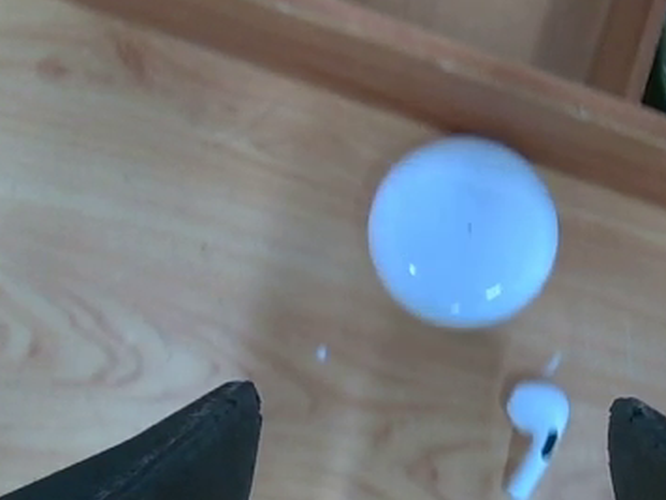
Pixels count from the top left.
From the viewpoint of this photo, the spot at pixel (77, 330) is 20.2 cm away.
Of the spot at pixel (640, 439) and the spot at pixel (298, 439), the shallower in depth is the spot at pixel (640, 439).
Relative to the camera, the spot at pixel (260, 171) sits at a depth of 20.5 cm.
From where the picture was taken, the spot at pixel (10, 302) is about 20.3 cm away.
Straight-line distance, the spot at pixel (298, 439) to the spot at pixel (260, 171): 7.3 cm.
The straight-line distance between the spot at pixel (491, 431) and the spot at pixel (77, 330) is 11.4 cm.
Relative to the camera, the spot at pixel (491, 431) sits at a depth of 19.6 cm.
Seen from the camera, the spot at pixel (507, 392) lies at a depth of 19.7 cm.
